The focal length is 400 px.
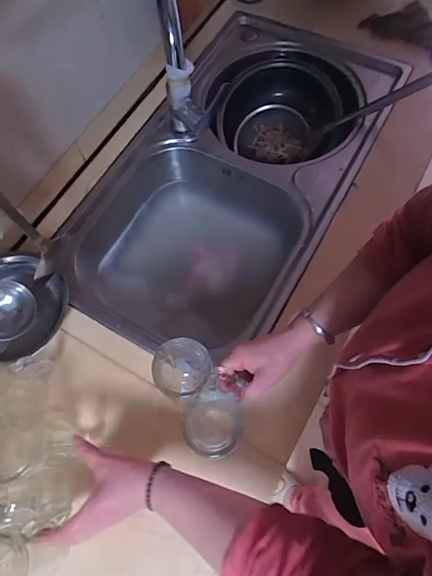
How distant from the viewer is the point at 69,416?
1.942 feet

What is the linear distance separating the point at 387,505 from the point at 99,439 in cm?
43.1

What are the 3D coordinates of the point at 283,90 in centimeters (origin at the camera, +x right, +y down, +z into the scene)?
(15.3, -44.4, 89.5)

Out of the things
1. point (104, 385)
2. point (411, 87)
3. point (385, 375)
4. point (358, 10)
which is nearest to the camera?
point (385, 375)

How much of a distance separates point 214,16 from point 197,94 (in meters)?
0.212

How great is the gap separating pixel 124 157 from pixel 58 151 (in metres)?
0.130

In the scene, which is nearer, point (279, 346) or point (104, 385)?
point (279, 346)

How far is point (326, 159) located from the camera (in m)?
0.762

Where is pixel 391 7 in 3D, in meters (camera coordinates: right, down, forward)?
(0.480, -0.770, 1.092)

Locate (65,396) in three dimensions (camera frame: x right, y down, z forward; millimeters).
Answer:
(-228, 165, 604)

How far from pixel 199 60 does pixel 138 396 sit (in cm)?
70.3

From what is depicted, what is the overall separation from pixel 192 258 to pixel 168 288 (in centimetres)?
8.7

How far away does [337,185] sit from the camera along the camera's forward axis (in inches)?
29.32

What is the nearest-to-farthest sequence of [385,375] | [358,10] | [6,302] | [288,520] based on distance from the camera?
[385,375] < [288,520] < [6,302] < [358,10]

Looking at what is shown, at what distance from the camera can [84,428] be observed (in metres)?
0.586

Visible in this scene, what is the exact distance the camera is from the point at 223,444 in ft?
1.484

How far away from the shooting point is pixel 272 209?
79.2cm

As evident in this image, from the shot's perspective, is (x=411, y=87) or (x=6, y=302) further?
(x=411, y=87)

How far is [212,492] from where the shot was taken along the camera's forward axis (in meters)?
0.427

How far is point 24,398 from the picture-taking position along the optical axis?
0.557 meters

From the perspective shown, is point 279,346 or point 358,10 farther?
point 358,10

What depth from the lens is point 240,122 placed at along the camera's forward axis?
93.7 centimetres

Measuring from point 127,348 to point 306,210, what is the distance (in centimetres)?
40.8
